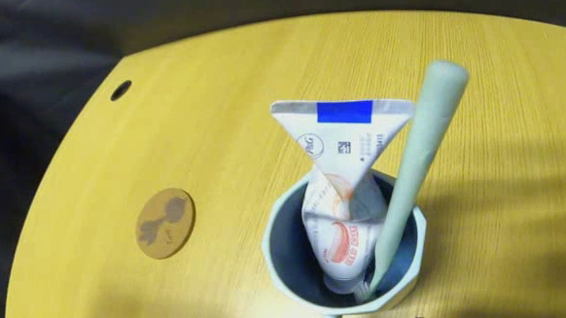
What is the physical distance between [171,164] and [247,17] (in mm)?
298

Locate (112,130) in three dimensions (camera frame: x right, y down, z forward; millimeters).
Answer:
(-309, -66, 500)

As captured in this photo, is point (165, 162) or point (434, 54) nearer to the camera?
point (434, 54)

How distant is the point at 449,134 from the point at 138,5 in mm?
524

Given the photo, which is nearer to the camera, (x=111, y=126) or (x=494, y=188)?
(x=494, y=188)

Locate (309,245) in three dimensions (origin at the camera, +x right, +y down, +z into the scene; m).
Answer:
(0.016, 0.060, 0.183)

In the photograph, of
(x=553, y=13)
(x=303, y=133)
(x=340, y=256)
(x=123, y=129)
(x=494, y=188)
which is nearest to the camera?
(x=303, y=133)

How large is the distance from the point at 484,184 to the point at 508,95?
0.124 m

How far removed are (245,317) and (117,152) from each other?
1.198 ft

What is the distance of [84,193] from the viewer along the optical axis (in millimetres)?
441

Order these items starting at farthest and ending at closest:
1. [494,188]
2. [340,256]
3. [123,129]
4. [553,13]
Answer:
[123,129], [553,13], [494,188], [340,256]

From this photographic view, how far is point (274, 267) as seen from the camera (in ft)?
0.480

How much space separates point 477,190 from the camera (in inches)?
8.59

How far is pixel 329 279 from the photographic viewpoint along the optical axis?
7.17 inches

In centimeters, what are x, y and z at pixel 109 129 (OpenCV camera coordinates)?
(-32.0, -6.9, 50.6)

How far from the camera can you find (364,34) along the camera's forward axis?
388mm

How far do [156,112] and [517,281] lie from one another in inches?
20.45

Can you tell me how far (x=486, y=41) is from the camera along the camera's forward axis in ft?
1.007

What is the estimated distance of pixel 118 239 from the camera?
35.0 cm

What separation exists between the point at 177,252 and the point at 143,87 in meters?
0.388

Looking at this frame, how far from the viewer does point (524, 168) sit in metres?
0.209

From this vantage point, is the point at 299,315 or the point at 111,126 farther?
the point at 111,126

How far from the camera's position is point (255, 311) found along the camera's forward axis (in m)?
0.235
